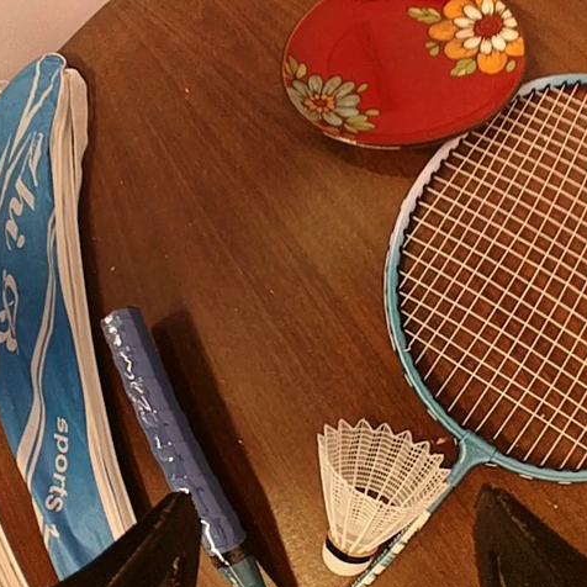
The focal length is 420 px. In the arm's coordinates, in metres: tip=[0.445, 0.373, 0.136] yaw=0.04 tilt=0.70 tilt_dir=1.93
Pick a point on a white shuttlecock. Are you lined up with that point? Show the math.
White shuttlecock: pixel (363, 508)
Spot straight below the gripper: (390, 459)
Gap right in the picture ≈ -0.012 m
Gap up in the picture ≈ -0.023 m
Picture right, in the arm's axes = (cos(yaw), sin(yaw)) = (cos(0.04), sin(0.04)) = (0.999, 0.040)
Picture up, in the arm's axes = (-sin(yaw), cos(yaw)) = (-0.040, 0.999)
Move = gap right × picture right + gap up × picture up = -0.012 × (0.999, 0.040) + (-0.023) × (-0.040, 0.999) = (-0.011, -0.023) m
Goal = tip + move = (0.445, 0.373) + (-0.011, -0.023) = (0.434, 0.350) m
Length of the move = √((-0.011)² + (-0.023)²) = 0.025 m
Lined up (within 0.02 m)? 0.025 ≥ 0.02, so no
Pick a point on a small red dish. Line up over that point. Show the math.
Small red dish: pixel (381, 73)
Spot straight below the gripper: (390, 459)
Gap right in the picture ≈ 0.008 m (measured in the arm's xy plane; from this camera angle, the point appears left of the landing spot)
Gap up in the picture ≈ 0.223 m
Picture right, in the arm's axes = (cos(yaw), sin(yaw)) = (cos(0.04), sin(0.04)) = (0.999, 0.040)
Picture up, in the arm's axes = (-sin(yaw), cos(yaw)) = (-0.040, 0.999)
Move = gap right × picture right + gap up × picture up = 0.008 × (0.999, 0.040) + 0.223 × (-0.040, 0.999) = (-0.001, 0.223) m
Goal = tip + move = (0.445, 0.373) + (-0.001, 0.223) = (0.444, 0.596) m
Length of the move = √((-0.001)² + 0.223²) = 0.223 m
Already lined up (within 0.02 m)? 0.223 ≥ 0.02, so no
